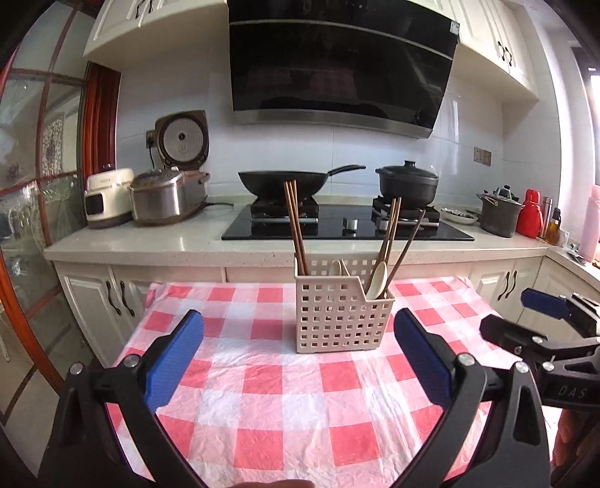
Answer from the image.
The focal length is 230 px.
What's the z-distance of the spot at <197, 283> from the camera? Answer: I'd say 54.3 cm.
At what distance from the camera does the spot at <491, 279> appear? Answer: It's about 63.8 cm away.
What depth would a depth sensor at the camera report for the spot at <294, 125>? Answer: Around 95.3 cm.
From where the camera stands, is the spot at <192, 79> or the spot at <375, 341> closer? Answer: The spot at <375, 341>.
